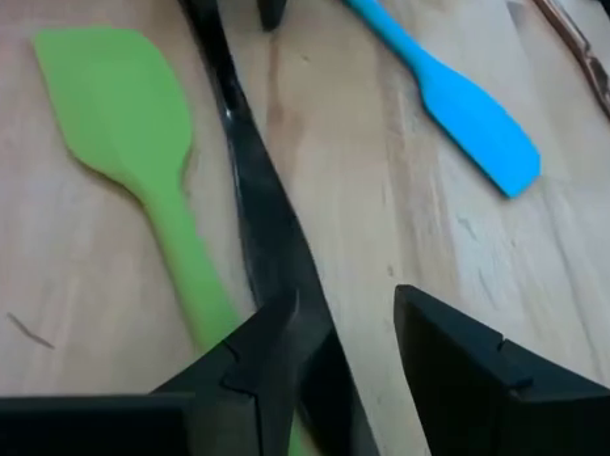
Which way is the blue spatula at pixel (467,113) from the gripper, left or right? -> Right.
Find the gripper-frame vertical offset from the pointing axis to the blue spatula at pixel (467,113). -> Up by 0.039 meters.
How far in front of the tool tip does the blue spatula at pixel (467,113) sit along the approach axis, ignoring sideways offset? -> Approximately 0.093 meters.
